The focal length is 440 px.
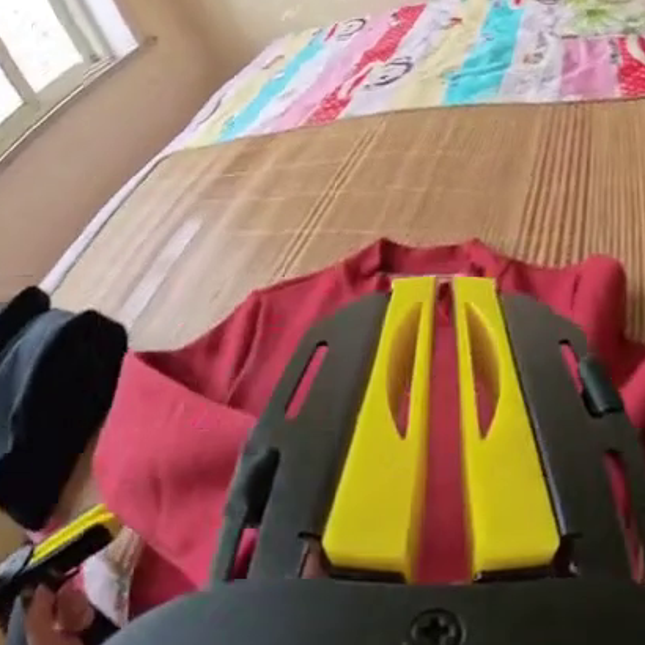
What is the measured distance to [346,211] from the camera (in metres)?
0.696

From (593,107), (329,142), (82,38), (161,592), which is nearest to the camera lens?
(161,592)

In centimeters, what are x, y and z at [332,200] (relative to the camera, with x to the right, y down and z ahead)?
(1.3, -20.5, 73.2)

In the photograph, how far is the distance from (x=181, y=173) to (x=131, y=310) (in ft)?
1.583

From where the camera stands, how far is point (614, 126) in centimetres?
54.0

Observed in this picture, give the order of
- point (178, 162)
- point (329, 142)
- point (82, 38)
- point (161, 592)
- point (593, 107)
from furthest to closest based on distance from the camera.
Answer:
point (82, 38) → point (178, 162) → point (329, 142) → point (593, 107) → point (161, 592)

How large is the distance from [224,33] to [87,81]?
2.159 ft

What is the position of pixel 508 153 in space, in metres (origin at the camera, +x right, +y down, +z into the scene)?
(0.284, -0.267, 0.613)

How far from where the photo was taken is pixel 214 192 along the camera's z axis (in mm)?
968

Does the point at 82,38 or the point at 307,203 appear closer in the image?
the point at 307,203

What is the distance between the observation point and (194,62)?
73.22 inches

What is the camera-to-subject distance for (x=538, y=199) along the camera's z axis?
20.78 inches

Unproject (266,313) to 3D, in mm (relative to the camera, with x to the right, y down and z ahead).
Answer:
(-76, -11, 601)

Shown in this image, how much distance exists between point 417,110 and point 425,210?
0.327 metres

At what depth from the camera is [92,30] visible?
1655mm

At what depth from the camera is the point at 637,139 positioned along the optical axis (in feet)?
1.654

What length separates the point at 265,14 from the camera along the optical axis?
1632 mm

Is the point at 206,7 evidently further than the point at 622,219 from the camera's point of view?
Yes

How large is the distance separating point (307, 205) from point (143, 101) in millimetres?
1452

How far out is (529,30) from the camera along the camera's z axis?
87.2cm

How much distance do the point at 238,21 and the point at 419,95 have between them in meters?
1.356

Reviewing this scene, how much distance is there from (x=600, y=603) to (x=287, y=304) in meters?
0.570
